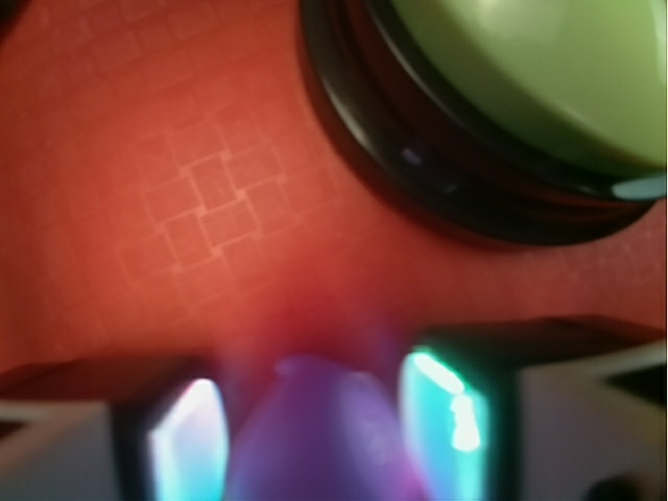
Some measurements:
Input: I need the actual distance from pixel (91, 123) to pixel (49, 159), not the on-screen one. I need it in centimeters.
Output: 1.1 cm.
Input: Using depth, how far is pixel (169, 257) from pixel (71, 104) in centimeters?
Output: 3.7 cm.
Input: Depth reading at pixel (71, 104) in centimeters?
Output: 6.6 cm.
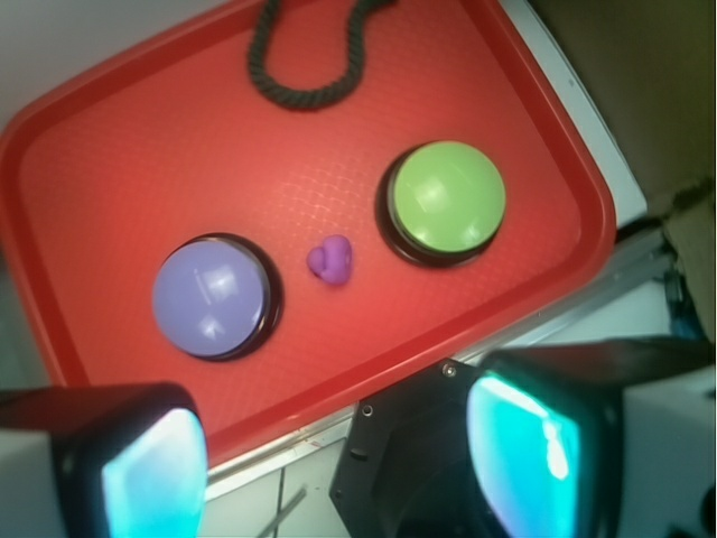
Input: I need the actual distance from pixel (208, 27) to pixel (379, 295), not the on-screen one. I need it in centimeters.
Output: 24.0 cm.
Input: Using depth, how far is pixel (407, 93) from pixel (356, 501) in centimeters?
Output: 28.4 cm.
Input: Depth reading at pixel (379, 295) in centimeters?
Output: 26.1 cm.
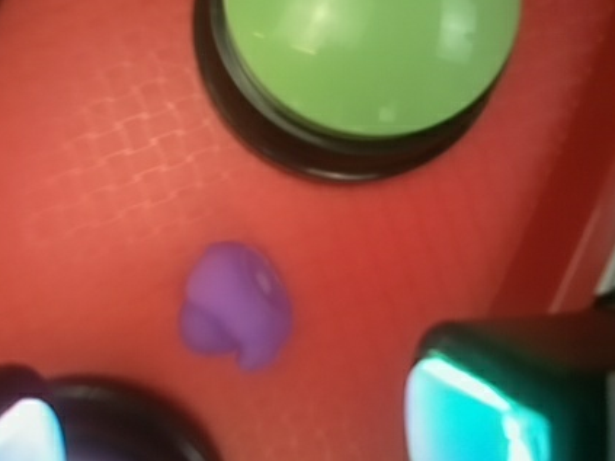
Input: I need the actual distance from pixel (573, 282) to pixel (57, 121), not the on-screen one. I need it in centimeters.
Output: 15.7 cm.
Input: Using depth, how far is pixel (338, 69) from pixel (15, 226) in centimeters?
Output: 10.4 cm.
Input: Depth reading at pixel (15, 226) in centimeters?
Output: 13.4 cm.
